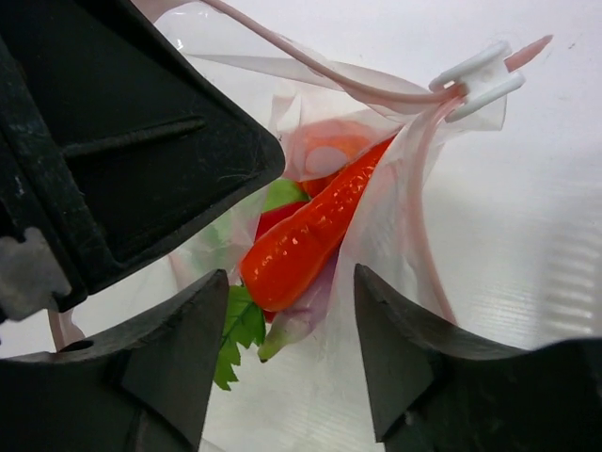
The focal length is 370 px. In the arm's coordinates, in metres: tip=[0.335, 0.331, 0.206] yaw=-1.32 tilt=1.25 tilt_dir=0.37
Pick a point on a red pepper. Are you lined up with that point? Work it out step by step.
Red pepper: at (287, 258)
Where the gripper would land if it went straight down: (289, 276)
Offset right in the image ≈ -0.024 m
Offset up in the image ≈ 0.025 m
Image right, in the arm's axes = (cos(yaw), sin(yaw)) = (cos(-1.32), sin(-1.32)) = (0.248, -0.969)
Image up, in the arm's axes = (-sin(yaw), cos(yaw)) = (0.969, 0.248)
Move = offset right × image right + offset up × image up = -0.024 × (0.248, -0.969) + 0.025 × (0.969, 0.248) = (0.018, 0.029) m
Target = tip + move = (0.335, 0.331) + (0.018, 0.029) = (0.353, 0.360) m
Distance to move = √(0.018² + 0.029²) = 0.034 m
Lined up (within 0.02 m)? 0.034 ≥ 0.02, so no
